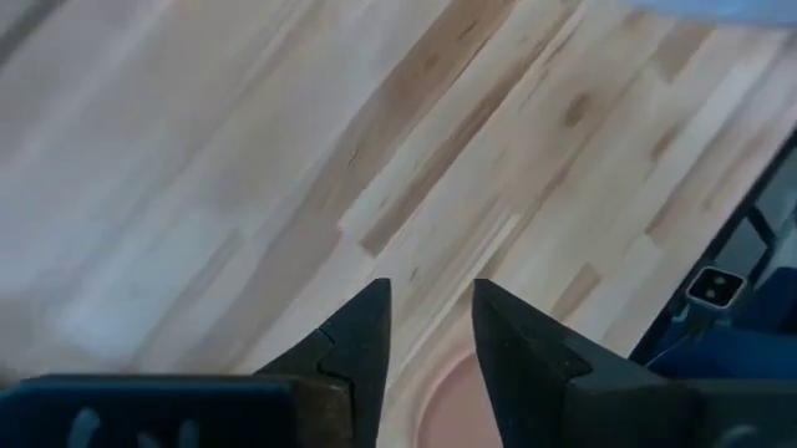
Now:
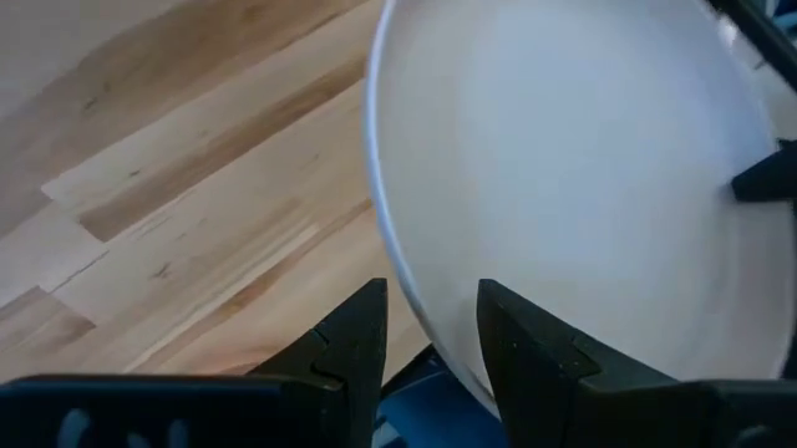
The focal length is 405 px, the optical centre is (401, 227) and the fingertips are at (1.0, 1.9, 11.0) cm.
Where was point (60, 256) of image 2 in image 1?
[352, 274]
